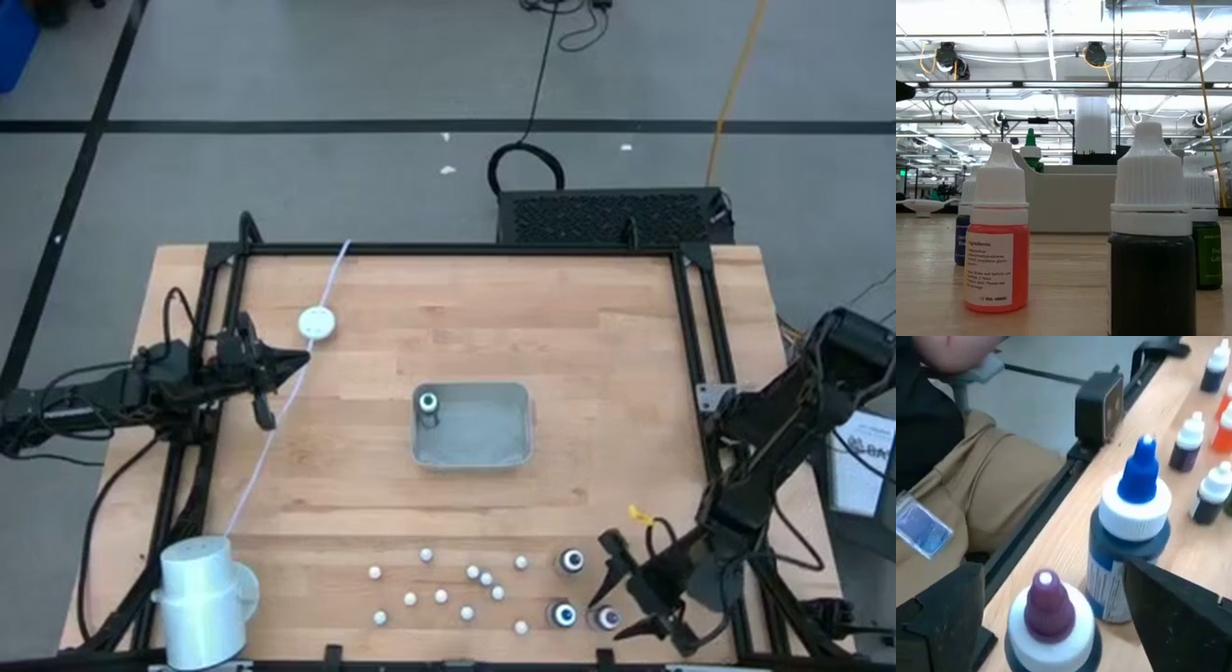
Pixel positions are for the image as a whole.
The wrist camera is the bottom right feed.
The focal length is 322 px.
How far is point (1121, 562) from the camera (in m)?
0.138
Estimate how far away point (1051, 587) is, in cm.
8.0
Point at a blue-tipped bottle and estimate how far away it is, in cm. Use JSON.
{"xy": [1128, 533], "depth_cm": 12.7}
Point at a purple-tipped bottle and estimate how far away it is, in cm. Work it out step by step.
Location: (1047, 632)
Endpoints: (1008, 630), (1097, 630)
Size in the image = 1097 - 1008 = 89 px
True size ≈ 2.7 cm
Distance = focal length * true size / size in the image = 322 * 2.7 / 89 = 9.8 cm
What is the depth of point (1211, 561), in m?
0.209
